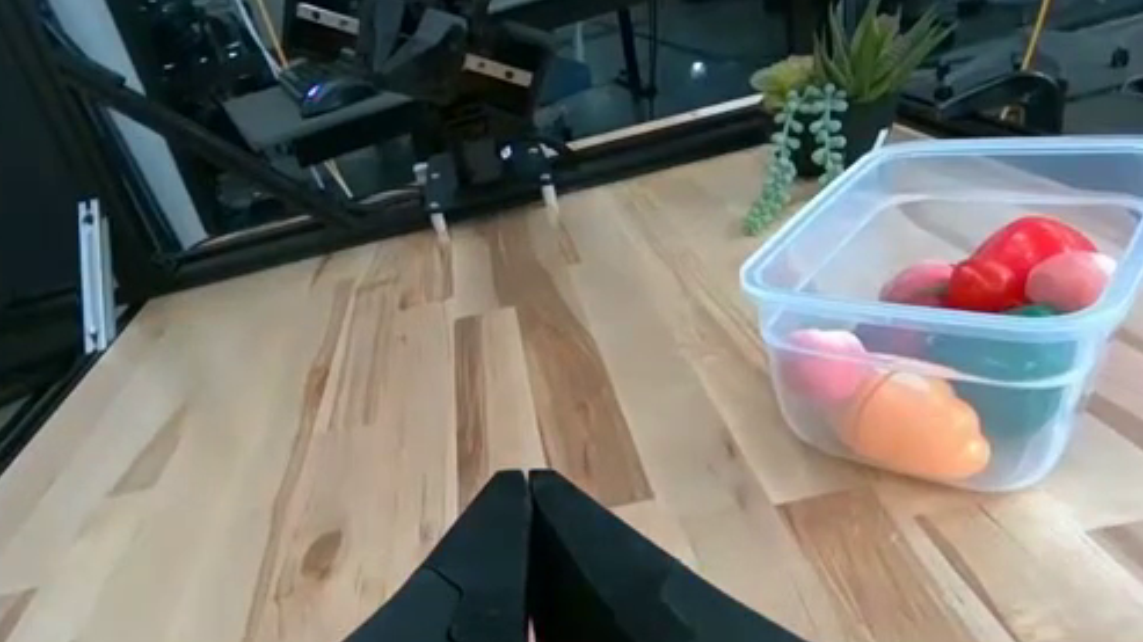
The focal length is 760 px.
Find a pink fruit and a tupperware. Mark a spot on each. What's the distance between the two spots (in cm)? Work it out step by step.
Pink fruit: at (826, 371), depth ~ 29.0 cm
Tupperware: at (986, 374), depth ~ 24.6 cm
Offset across the image ~ 3.2 cm
Depth offset = 29.0 - 24.6 = 4.4 cm
Straight-line distance = sqrt(offset across the image**2 + depth offset**2) = sqrt(3.2**2 + 4.4**2) = 5.4 cm
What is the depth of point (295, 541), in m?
0.37
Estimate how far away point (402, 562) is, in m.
0.34
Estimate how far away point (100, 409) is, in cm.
56.1
